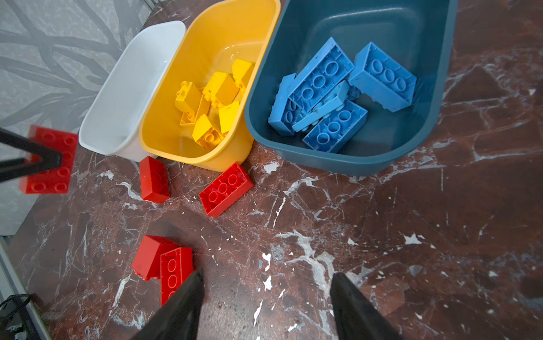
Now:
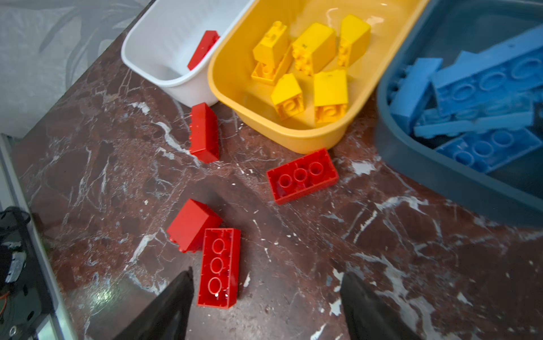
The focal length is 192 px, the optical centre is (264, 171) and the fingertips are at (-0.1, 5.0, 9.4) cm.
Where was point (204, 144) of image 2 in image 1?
[151, 189]
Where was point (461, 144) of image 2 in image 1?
[318, 129]
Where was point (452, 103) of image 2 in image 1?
[308, 102]
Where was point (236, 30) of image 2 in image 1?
[155, 96]
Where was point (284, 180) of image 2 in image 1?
[212, 196]
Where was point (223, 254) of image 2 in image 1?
[176, 270]
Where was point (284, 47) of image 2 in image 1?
[197, 96]
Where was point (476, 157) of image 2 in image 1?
[330, 135]
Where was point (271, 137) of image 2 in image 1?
[199, 166]
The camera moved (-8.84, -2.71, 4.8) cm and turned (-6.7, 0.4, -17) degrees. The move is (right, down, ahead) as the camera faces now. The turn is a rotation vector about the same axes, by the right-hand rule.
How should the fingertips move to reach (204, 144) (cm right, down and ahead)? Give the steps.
Same point in image 1: (151, 189)
Lens distortion: small
Corrected for the turn = (151, 189) rotated by (6.7, -0.4, 17) degrees = (152, 133)
Shift in x = 152 - 204 = -52 px
Pixels from centre = 152 - 264 = -112 px
Depth = (focal length * move right - pixels from centre * move ahead) / shift = (192 * (-8.84) - (-112) * 4.8) / (-52) = (-1697.28 - (-537.6)) / (-52) = -1159.68 / (-52) = 22.3 cm
Right of the camera: about -7.0 cm
Down from the camera: about -2.9 cm
From the fingertips = (right, down, depth) - fingertips = (-7.0, -2.9, 22.3) - (-0.1, 5.0, 9.4) = (-6.9, -7.9, 12.9) cm
Between the fingers? no
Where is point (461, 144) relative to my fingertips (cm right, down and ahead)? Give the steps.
Same point in image 1: (318, 129)
Lens distortion: small
Corrected for the turn = (318, 129) rotated by (6.7, -0.4, 17) degrees = (332, 123)
Shift in x = 332 - 461 = -129 px
Pixels from centre = 332 - 264 = 68 px
Depth = (focal length * move right - pixels from centre * move ahead) / shift = (192 * (-8.84) - 68 * 4.8) / (-129) = (-1697.28 - 326.4) / (-129) = -2023.68 / (-129) = 15.7 cm
Right of the camera = (x - centre x) * depth / focal length = (461 - 264) * 15.7 / 192 = 16.1 cm
Down from the camera = (y - centre y) * depth / focal length = (144 - 171) * 15.7 / 192 = -2.2 cm
From the fingertips = (right, down, depth) - fingertips = (16.1, -2.2, 15.7) - (-0.1, 5.0, 9.4) = (16.2, -7.2, 6.3) cm
Between the fingers? no
